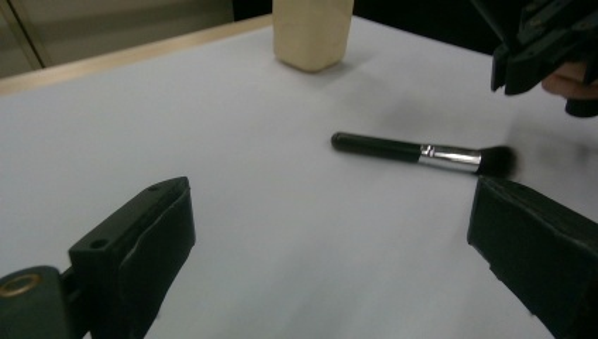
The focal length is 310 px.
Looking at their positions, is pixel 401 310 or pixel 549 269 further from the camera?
pixel 401 310

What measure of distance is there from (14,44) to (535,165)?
1.561 meters

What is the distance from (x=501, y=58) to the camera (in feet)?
0.579

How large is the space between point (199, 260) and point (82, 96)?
9.93 inches

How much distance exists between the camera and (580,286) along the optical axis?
2.37 inches

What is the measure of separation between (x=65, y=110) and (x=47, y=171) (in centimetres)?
9.3

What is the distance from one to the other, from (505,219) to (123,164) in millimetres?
263

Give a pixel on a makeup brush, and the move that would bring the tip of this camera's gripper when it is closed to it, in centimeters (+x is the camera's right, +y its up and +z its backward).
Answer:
(423, 151), offset (10.0, 2.3, -15.5)

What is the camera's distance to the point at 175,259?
0.081m

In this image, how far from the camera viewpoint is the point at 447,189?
254mm

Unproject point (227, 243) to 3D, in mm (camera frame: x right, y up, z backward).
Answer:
(-47, -49, -202)

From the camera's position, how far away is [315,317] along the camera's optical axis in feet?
0.559

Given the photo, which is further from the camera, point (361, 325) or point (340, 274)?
point (340, 274)

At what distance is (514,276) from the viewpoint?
0.076 m

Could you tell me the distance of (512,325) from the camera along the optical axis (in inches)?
6.84

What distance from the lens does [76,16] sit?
1208 mm

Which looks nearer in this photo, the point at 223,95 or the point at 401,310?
the point at 401,310

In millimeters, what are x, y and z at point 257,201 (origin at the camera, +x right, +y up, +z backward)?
(-32, -24, -230)
